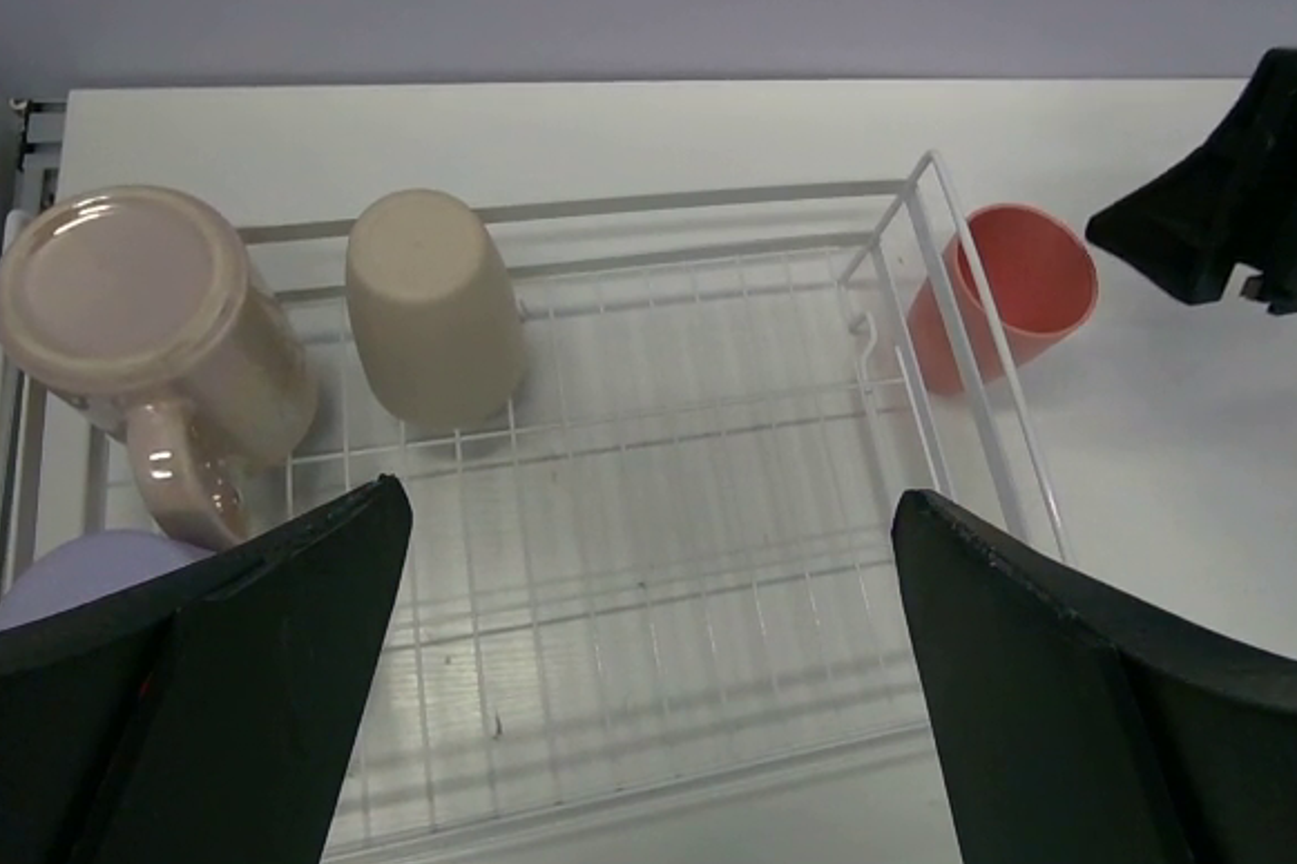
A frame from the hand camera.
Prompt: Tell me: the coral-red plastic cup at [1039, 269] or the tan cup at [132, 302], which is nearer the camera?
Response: tan cup

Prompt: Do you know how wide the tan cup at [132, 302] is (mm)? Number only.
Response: 78

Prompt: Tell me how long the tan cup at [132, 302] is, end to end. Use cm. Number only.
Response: 13.3

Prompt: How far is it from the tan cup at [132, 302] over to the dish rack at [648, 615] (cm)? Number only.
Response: 27.1

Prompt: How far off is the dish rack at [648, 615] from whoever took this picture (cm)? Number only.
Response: 45.2

